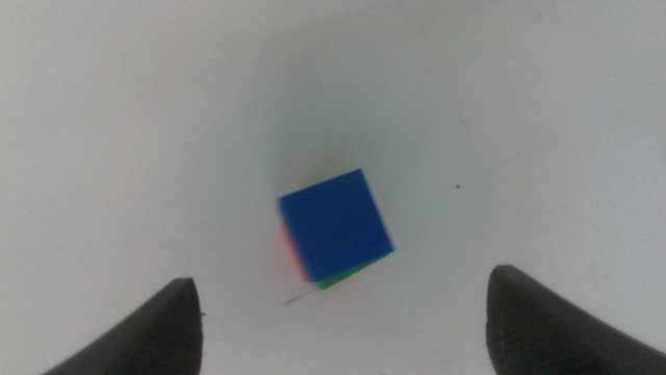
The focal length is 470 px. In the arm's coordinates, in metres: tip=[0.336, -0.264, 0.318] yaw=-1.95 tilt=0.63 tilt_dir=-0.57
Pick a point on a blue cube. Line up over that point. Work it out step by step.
Blue cube: at (335, 225)
Going straight down, the gripper lands at: (299, 302)
Error right in the picture ≈ 0.012 m
Error up in the picture ≈ 0.039 m
Picture right, in the arm's axes = (cos(yaw), sin(yaw)) = (cos(-1.95), sin(-1.95)) = (-0.370, -0.929)
Picture up, in the arm's axes = (-sin(yaw), cos(yaw)) = (0.929, -0.370)
Move = error right × picture right + error up × picture up = 0.012 × (-0.370, -0.929) + 0.039 × (0.929, -0.370) = (0.032, -0.026) m
Target = tip + move = (0.336, -0.264) + (0.032, -0.026) = (0.368, -0.290) m
Distance to move = √(0.032² + (-0.026)²) = 0.041 m
Lined up already (within 0.02 m)? 0.041 ≥ 0.02, so no
